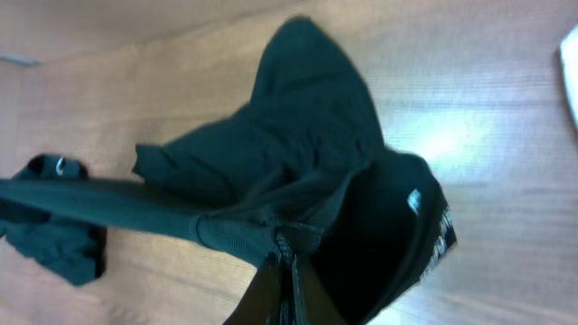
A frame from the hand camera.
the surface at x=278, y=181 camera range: 412 mm
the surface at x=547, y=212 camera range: 284 mm
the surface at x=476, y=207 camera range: 312 mm
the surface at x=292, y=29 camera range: 426 mm
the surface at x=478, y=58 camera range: 321 mm
